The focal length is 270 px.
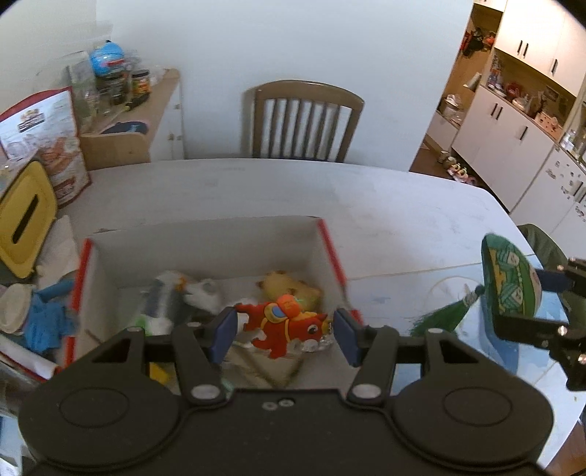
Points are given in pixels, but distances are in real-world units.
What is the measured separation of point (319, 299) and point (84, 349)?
268 millimetres

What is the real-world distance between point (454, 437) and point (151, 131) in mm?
708

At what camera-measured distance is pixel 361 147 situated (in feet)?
4.36

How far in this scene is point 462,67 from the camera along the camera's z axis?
1993 mm

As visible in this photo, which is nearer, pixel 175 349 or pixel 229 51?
pixel 175 349

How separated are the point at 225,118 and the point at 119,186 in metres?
0.77

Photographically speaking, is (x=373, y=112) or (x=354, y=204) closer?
(x=354, y=204)

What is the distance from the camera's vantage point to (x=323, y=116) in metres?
1.05

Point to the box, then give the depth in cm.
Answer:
(205,238), 30.2 cm

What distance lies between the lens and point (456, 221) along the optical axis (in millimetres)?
548

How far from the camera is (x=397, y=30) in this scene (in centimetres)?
82.6

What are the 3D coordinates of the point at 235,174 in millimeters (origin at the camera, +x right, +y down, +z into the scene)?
(-103, -148, 516)

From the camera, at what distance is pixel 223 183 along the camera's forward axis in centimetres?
49.4

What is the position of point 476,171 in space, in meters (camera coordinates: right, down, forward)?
(1.792, -0.745, 2.072)

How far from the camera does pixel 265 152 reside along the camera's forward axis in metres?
1.14

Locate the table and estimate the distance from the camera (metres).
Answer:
(366, 205), 0.518 metres

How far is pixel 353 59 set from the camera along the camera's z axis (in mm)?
937

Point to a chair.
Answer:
[304, 121]

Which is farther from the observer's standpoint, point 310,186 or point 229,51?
point 229,51

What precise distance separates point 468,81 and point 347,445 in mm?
3070
